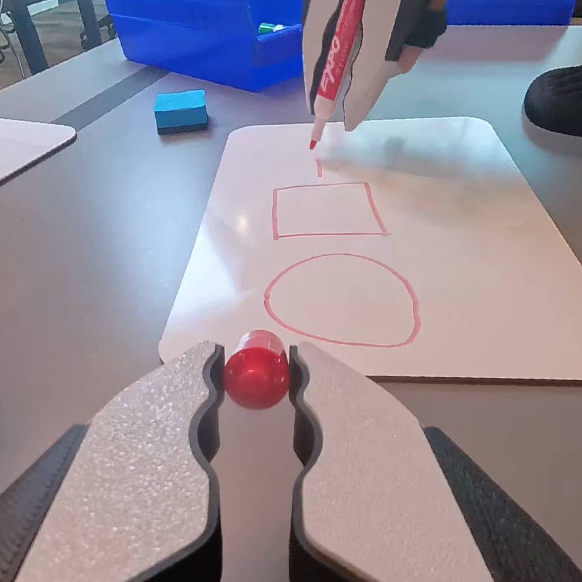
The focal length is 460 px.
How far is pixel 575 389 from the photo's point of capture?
0.700 ft

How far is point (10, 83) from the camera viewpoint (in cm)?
330.0

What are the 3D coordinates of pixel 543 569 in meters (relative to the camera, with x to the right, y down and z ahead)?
(0.037, 0.041, 0.064)

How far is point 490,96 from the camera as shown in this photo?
0.519 metres

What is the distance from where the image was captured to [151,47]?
655 mm

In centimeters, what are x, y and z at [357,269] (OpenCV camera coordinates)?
(3.9, -0.9, 28.9)

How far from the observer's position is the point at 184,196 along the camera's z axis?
1.225 feet

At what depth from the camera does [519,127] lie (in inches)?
17.84

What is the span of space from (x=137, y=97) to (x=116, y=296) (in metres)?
0.374

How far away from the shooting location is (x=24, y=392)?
0.214 m

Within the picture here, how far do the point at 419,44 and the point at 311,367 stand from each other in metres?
0.316

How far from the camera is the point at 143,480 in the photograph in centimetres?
7.5

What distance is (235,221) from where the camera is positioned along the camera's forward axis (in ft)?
1.117

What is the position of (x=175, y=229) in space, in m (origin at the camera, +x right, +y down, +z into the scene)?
(-0.083, -0.040, 0.336)
